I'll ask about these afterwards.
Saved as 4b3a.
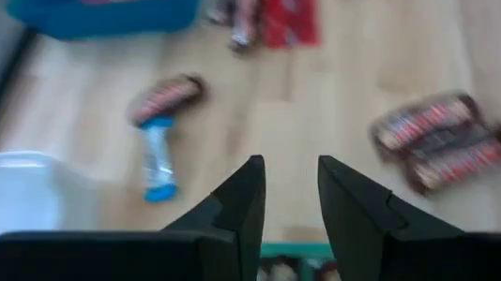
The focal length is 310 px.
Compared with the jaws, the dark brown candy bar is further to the right in the image.
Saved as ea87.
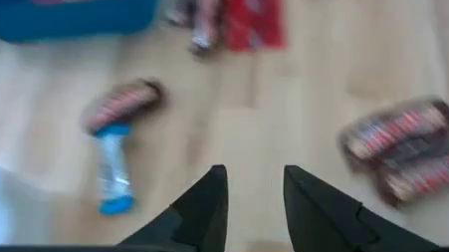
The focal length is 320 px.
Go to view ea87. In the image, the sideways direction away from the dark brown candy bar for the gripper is left.
